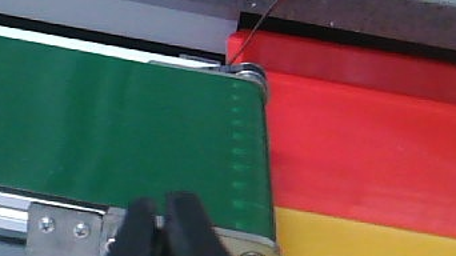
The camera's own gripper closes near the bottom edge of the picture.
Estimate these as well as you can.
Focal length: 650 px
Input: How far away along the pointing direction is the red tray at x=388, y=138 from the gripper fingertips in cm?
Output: about 37.1 centimeters
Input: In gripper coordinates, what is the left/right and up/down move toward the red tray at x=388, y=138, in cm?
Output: right 17.7 centimeters, down 16.3 centimeters
